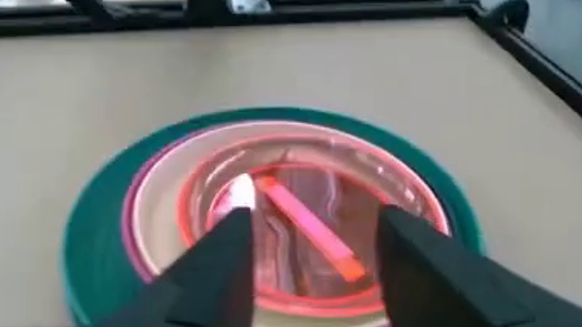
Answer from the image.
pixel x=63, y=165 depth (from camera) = 0.41 m.
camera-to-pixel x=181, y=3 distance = 0.68 m.
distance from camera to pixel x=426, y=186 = 0.33 m.
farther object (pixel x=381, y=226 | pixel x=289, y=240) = Pixel x=289, y=240.
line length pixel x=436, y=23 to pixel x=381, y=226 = 0.66 m.
